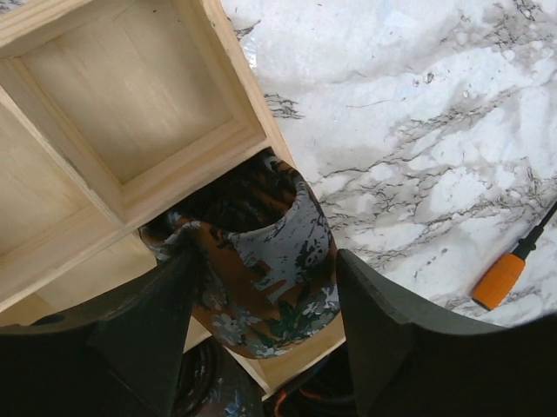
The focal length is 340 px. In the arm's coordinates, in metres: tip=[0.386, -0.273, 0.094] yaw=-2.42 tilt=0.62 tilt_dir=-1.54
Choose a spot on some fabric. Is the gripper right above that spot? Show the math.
Fabric: pixel (267, 294)
Spot straight below the gripper: (265, 255)
Offset right in the picture ≈ -0.007 m
Offset up in the picture ≈ -0.005 m
Picture right, in the arm's axes = (cos(yaw), sin(yaw)) = (cos(-2.42), sin(-2.42)) = (-0.751, -0.661)
Picture up, in the arm's axes = (-sin(yaw), cos(yaw)) = (0.661, -0.751)
Move = offset right × picture right + offset up × picture up = -0.007 × (-0.751, -0.661) + (-0.005) × (0.661, -0.751) = (0.002, 0.008) m
Goal = tip + move = (0.386, -0.273) + (0.002, 0.008) = (0.388, -0.265) m
Distance to move = √(0.002² + 0.008²) = 0.008 m
Lined up (within 0.02 m)? 0.008 < 0.02, so yes
